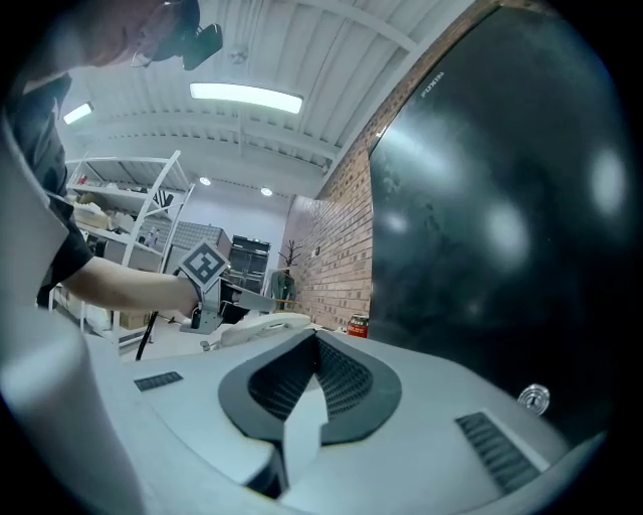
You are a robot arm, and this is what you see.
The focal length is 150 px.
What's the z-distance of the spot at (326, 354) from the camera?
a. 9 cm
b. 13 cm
a
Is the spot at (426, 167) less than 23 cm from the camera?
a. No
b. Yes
b
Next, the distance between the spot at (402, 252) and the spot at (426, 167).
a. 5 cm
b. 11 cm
b
